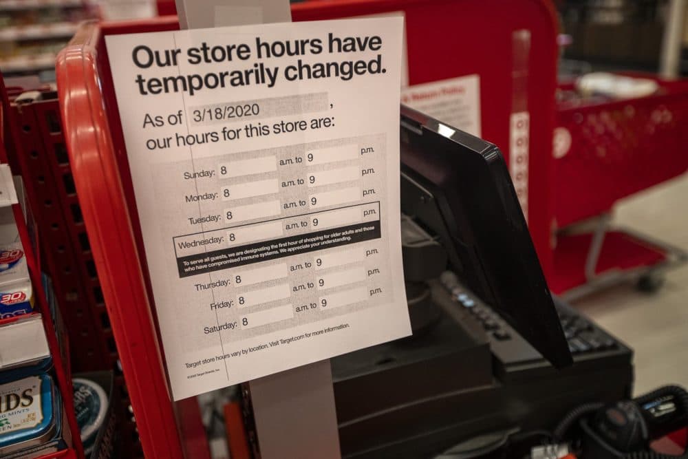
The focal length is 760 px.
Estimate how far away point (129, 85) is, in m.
0.552
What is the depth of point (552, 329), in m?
0.690
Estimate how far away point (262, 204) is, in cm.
60.3
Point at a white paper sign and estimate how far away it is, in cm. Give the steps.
Pixel: (265, 191)
Opposite edges: (257, 26), (274, 370)
Span in the image = sqrt((274 - 257)^2 + (370 - 26)^2) = 344 px
Actual span: about 27.5 cm
Depth = focal length * actual span / span in the image = 760 * 27.5 / 344 = 60.8 cm
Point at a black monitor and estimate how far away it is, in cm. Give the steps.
Pixel: (477, 225)
Opposite edges: (405, 107), (564, 365)
Span in the image = sqrt((564 - 405)^2 + (365 - 107)^2) = 303 px
Actual span: about 27.8 cm
Depth = focal length * actual span / span in the image = 760 * 27.8 / 303 = 69.7 cm
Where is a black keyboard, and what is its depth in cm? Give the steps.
Pixel: (525, 354)
Opposite edges: (441, 282), (629, 360)
Span in the image = sqrt((629 - 441)^2 + (360 - 282)^2) = 204 px
Actual span: about 22.3 cm
Depth = focal length * actual span / span in the image = 760 * 22.3 / 204 = 83.1 cm
